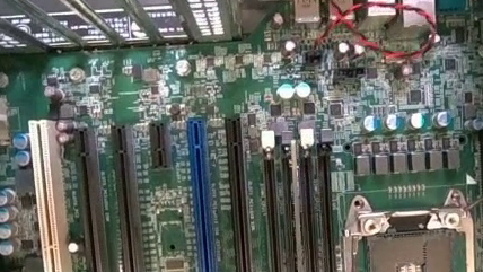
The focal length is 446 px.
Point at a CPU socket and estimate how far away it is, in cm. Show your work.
Location: (410, 271)
Edges: (343, 270), (474, 264)
Apparent size = √((474 - 343)² + (270 - 264)²) = 131 px
True size ≈ 7.8 cm
Depth = focal length · true size / apparent size = 446 · 7.8 / 131 = 26.6 cm
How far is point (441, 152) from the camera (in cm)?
24.8
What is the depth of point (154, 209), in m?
0.25
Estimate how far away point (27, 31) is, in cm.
20.8
